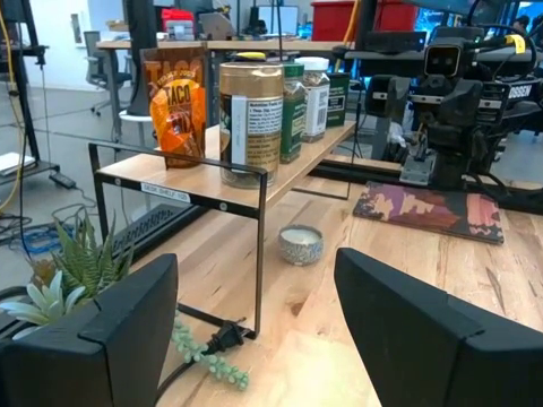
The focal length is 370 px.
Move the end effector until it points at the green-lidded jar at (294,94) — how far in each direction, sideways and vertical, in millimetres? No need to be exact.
Right: 64 mm, then up: 35 mm.

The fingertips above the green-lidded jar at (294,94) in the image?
No.

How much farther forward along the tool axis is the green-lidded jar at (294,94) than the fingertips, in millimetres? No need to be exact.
311 mm.

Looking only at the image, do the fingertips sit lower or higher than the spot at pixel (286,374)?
Higher.

